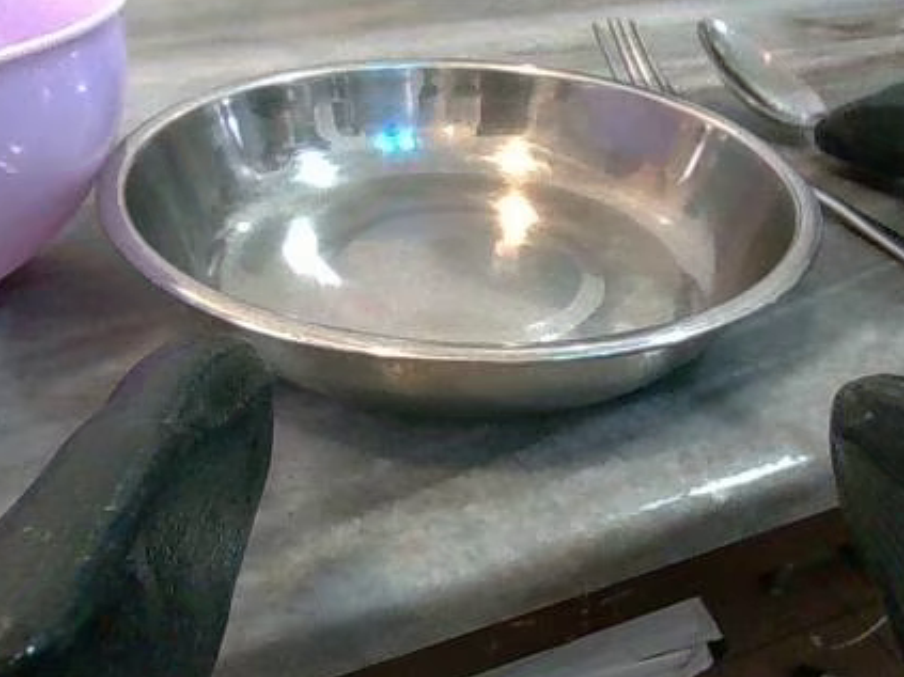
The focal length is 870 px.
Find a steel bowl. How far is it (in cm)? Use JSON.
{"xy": [449, 235], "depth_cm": 23.3}
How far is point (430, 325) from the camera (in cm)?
20.5
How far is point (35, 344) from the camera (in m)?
0.19
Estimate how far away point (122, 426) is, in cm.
7.4
